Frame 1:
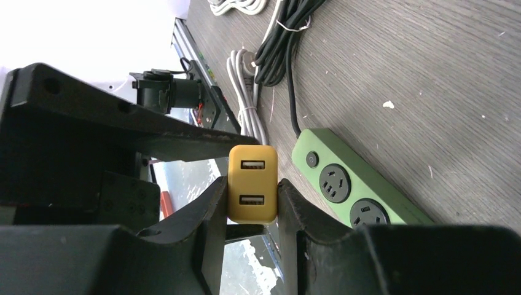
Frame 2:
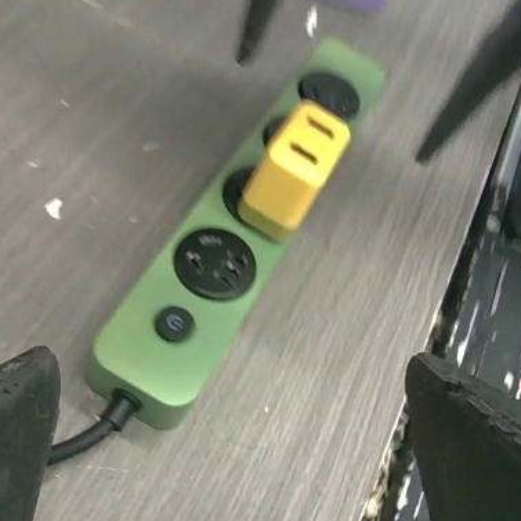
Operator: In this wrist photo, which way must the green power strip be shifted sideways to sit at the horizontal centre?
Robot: right
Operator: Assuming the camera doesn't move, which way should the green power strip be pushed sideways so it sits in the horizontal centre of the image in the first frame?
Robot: left
